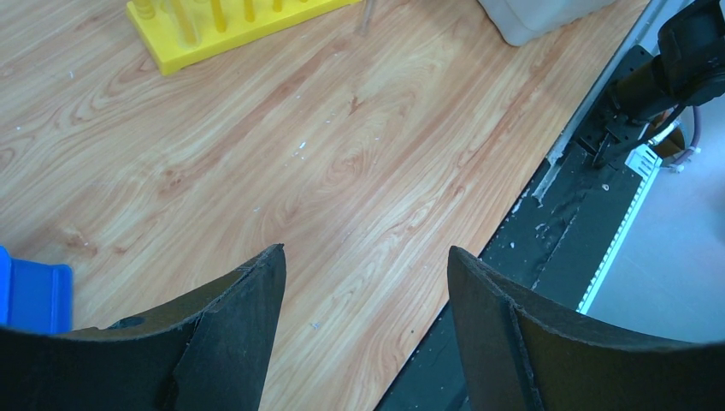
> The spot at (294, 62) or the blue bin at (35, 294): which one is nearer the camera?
the blue bin at (35, 294)
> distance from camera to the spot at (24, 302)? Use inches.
9.4 inches
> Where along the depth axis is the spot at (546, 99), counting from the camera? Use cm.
46.1 centimeters
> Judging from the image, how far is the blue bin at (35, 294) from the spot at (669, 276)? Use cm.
61.2 centimeters
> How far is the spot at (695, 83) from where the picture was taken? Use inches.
14.6 inches
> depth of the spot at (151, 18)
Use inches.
13.8 inches
